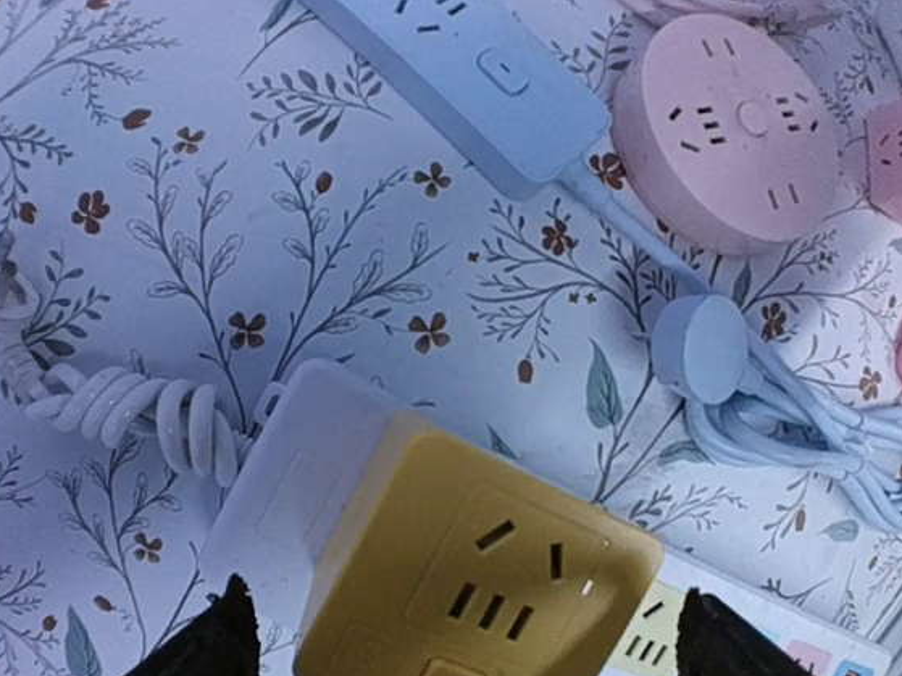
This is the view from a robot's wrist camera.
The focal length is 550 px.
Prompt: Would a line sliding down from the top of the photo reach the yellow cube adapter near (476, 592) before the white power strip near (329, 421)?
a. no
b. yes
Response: a

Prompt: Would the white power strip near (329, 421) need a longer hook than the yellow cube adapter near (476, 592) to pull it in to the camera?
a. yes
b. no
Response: a

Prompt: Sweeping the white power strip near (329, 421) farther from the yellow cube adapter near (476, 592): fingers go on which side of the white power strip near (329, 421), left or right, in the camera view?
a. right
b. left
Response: a

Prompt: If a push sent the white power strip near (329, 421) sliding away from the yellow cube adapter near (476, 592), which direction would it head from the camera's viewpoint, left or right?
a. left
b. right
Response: a

